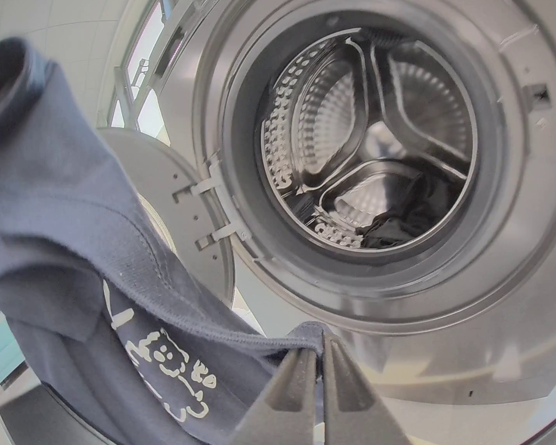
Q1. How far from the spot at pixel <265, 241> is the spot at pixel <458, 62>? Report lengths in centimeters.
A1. About 30.3 cm, straight-line.

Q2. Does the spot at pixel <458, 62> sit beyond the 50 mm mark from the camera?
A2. yep

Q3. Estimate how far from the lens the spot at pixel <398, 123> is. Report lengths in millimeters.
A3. Depth: 343 mm.

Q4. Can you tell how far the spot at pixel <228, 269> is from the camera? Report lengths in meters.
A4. Looks like 0.313 m.

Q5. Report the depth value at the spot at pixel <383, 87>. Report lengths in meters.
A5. Somewhere near 0.338 m.

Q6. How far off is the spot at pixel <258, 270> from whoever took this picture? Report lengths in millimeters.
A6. Maybe 349 mm.

